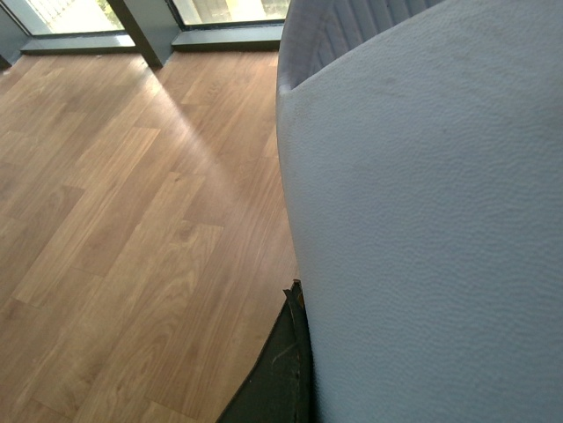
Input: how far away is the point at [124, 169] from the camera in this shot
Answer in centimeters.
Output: 99.1 cm
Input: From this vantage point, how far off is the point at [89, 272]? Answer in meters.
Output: 0.812 m
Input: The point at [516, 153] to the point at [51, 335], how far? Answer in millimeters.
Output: 903 mm
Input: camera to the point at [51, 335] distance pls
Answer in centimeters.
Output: 74.2 cm
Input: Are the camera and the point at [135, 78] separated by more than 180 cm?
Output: nope
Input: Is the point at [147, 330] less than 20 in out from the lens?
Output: nope
